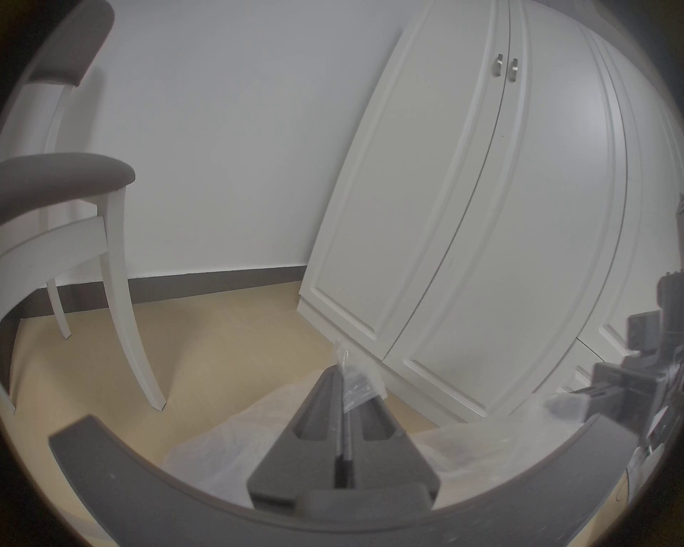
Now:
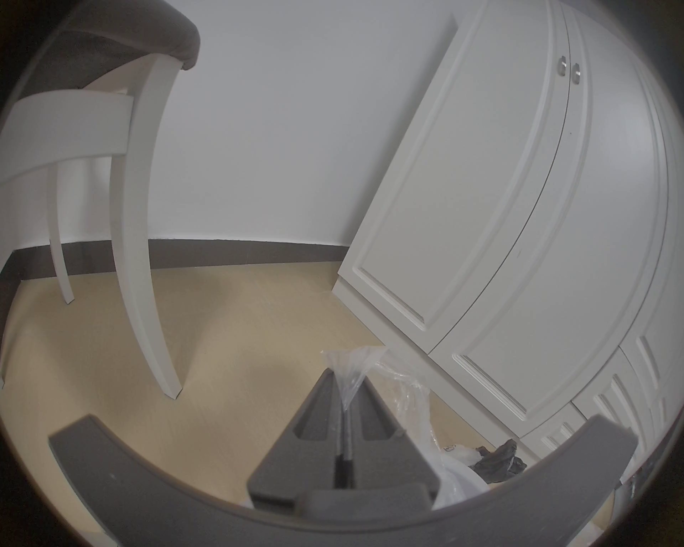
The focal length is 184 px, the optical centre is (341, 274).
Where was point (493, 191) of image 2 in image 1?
[422, 207]
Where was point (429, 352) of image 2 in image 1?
[382, 358]
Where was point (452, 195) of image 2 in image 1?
[386, 215]
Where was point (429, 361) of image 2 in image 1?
[385, 367]
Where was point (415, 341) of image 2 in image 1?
[369, 350]
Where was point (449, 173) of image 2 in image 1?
[383, 195]
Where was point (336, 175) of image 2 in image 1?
[291, 203]
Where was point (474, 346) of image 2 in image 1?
[421, 350]
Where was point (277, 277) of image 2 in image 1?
[245, 302]
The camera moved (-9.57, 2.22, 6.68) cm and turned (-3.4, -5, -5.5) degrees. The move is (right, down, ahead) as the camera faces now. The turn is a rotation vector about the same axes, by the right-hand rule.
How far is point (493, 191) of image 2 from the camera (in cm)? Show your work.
Match in image 1: (422, 207)
Lens distortion: too large to triangulate
Estimated depth ~ 33.1 cm
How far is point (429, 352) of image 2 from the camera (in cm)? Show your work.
Match in image 1: (382, 358)
Lens distortion: too large to triangulate
Estimated depth ~ 46.0 cm
